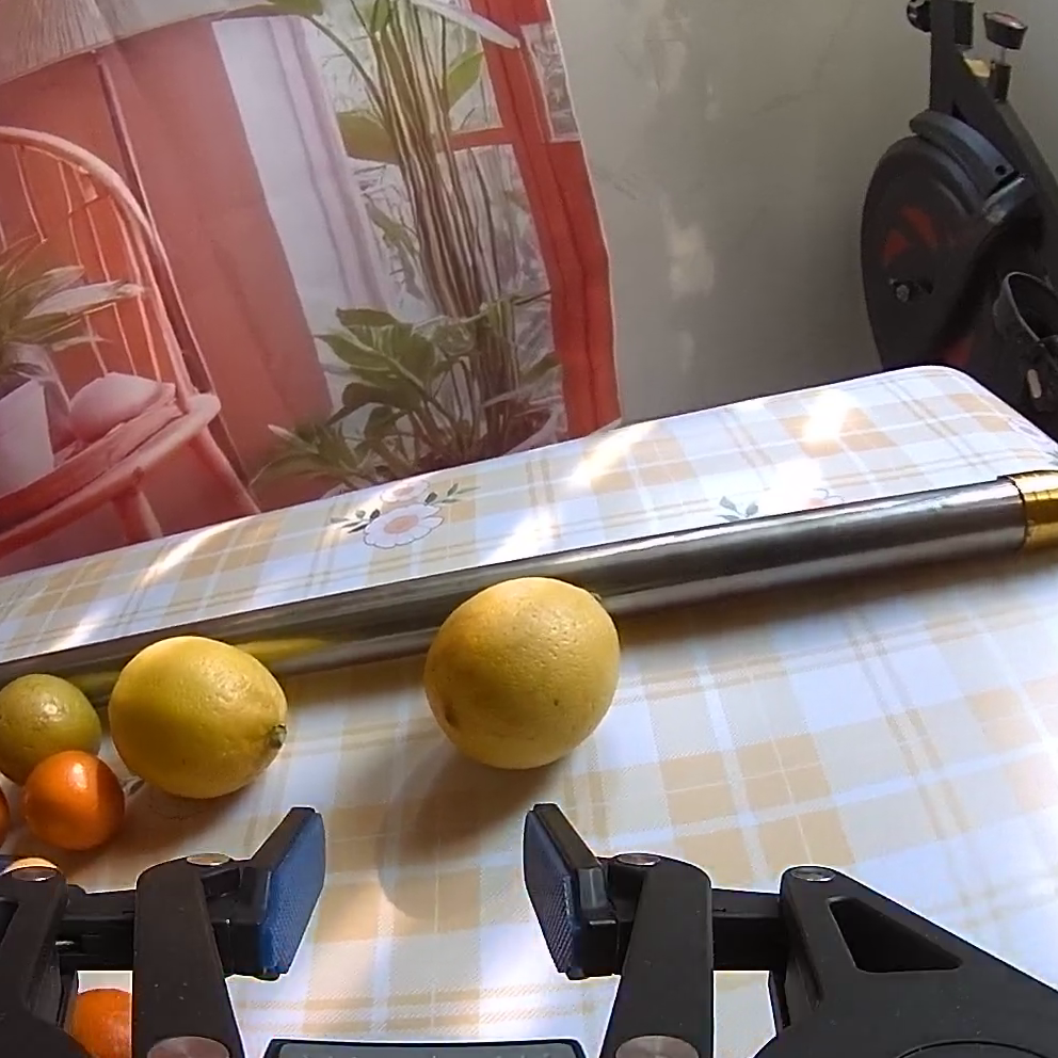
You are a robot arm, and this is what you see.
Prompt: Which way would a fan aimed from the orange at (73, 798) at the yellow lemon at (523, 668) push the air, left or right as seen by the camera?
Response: right

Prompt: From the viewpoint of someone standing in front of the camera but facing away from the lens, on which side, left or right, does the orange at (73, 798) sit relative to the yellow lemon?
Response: left

